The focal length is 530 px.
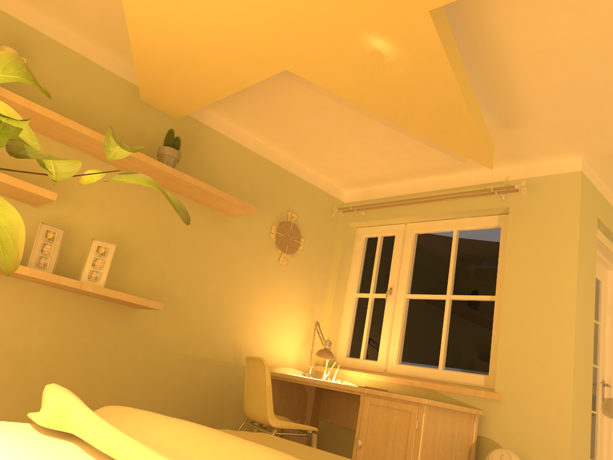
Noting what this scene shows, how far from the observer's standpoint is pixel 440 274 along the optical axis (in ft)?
13.4

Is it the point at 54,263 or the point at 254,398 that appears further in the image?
the point at 254,398

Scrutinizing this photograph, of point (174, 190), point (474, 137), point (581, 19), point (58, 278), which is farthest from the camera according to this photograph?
point (174, 190)

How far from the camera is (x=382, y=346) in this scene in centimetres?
419

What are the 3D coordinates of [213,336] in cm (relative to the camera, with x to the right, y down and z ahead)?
(-65, 74, 371)

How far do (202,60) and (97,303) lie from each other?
1.54 metres

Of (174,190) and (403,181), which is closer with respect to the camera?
(174,190)

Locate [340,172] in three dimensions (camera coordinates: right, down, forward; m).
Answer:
(0.29, -0.48, 4.43)

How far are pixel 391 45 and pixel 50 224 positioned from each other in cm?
197

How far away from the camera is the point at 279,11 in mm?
2257

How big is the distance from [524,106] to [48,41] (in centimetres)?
276

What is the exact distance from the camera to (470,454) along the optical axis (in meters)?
3.23

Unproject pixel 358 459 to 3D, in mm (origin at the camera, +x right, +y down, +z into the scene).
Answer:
(299, 1323, 3068)

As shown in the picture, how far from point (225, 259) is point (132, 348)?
90 centimetres

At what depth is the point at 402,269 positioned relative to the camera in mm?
4305

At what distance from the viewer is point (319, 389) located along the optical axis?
4182 mm

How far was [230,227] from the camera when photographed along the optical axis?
388 centimetres

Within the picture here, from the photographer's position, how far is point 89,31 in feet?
10.2

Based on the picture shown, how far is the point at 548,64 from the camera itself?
2647 millimetres

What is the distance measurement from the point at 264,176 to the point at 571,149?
216 centimetres

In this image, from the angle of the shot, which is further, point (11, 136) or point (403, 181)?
point (403, 181)

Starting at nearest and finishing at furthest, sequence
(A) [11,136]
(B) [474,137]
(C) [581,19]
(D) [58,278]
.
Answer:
1. (A) [11,136]
2. (C) [581,19]
3. (D) [58,278]
4. (B) [474,137]

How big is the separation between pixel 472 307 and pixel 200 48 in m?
2.54
